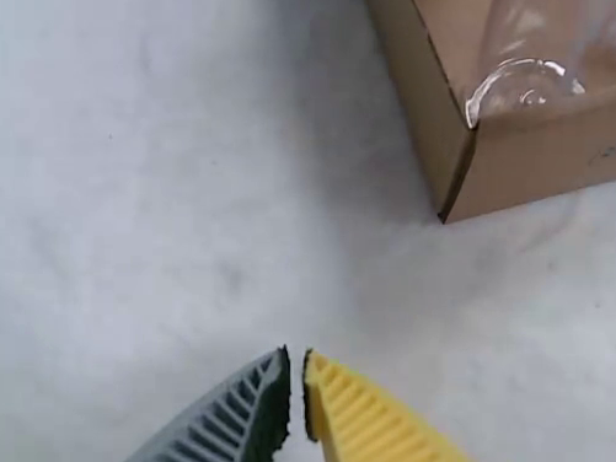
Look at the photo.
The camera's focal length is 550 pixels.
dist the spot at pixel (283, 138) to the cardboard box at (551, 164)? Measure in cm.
approximately 8.8cm
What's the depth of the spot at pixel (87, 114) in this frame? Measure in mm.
approximately 206mm
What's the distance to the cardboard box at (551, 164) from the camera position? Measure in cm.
approximately 16.0cm
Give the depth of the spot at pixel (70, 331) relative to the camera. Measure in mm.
approximately 183mm
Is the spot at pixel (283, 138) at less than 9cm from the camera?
no
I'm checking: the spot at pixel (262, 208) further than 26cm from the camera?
no
